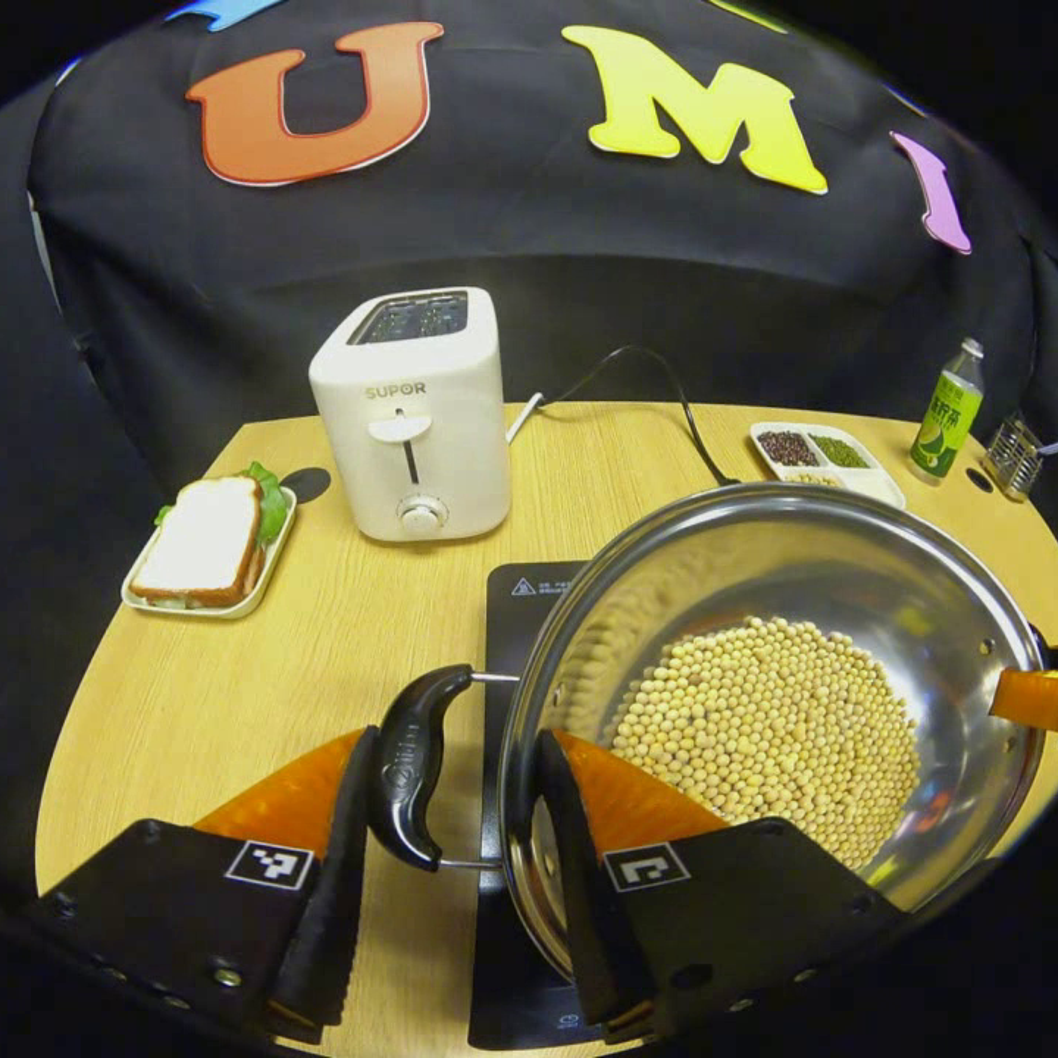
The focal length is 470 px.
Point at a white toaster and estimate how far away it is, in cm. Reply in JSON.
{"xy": [409, 369], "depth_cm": 23.7}
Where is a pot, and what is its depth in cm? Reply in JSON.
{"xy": [767, 548], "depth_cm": 19.1}
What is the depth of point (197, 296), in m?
0.410
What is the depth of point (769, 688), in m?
0.182
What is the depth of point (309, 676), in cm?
26.2
